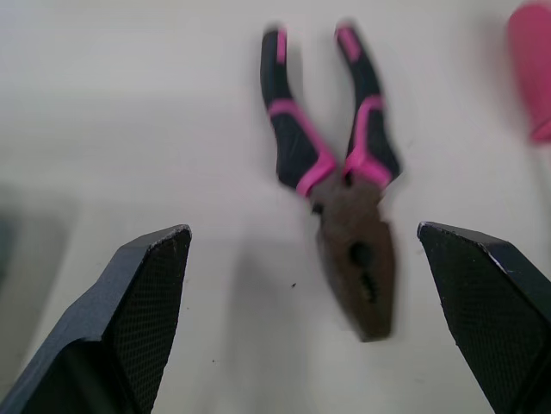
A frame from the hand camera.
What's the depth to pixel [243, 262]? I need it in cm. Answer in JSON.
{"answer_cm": 11.6}
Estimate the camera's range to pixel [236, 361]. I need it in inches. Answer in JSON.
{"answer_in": 4.0}
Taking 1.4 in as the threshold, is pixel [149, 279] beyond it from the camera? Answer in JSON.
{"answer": true}
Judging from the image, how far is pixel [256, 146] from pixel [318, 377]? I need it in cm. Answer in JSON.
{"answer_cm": 8.7}
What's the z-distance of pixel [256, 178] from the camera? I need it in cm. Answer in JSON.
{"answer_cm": 13.1}
